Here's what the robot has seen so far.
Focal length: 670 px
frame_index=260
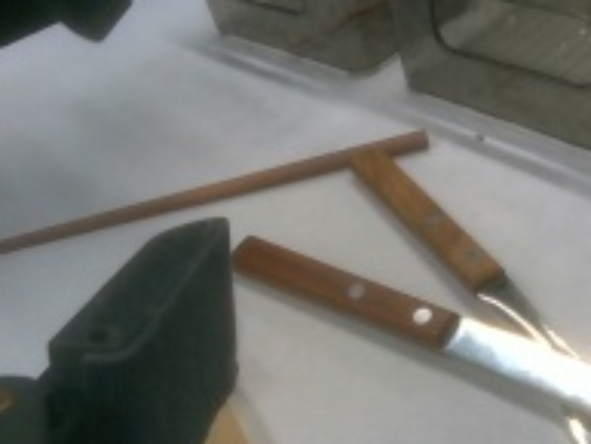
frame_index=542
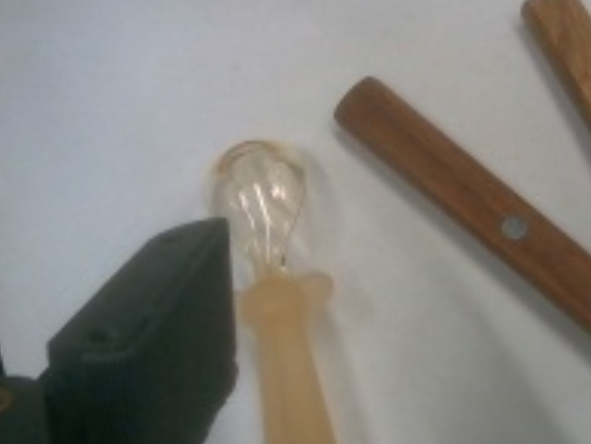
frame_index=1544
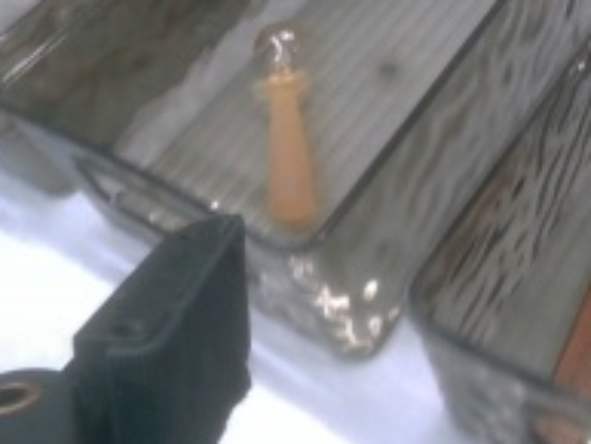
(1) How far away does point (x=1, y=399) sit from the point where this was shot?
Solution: 7.0 cm or so.
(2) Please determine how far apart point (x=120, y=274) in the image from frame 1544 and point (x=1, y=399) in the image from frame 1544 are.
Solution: They're about 22.7 cm apart.
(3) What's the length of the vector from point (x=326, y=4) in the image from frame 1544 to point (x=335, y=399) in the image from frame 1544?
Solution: roughly 21.8 cm
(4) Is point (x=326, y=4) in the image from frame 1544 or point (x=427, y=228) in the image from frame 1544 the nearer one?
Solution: Should be point (x=427, y=228) in the image from frame 1544.
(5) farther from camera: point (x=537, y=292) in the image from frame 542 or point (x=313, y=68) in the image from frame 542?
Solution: Farther: point (x=313, y=68) in the image from frame 542
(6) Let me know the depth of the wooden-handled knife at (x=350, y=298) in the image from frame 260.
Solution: It's roughly 22.9 cm from the lens.
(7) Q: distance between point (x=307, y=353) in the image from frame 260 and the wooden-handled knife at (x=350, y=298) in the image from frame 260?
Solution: roughly 2.4 cm
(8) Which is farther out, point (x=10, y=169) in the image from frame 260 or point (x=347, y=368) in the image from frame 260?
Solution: My answer is point (x=10, y=169) in the image from frame 260.
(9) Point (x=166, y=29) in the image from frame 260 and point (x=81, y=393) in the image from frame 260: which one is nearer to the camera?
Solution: Going with point (x=81, y=393) in the image from frame 260.
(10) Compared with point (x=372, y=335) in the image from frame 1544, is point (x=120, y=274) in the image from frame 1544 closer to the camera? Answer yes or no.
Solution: No
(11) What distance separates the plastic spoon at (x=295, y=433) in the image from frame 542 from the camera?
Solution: 14.9 cm from the camera.
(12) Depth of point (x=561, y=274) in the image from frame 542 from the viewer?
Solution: Maybe 14.3 cm.
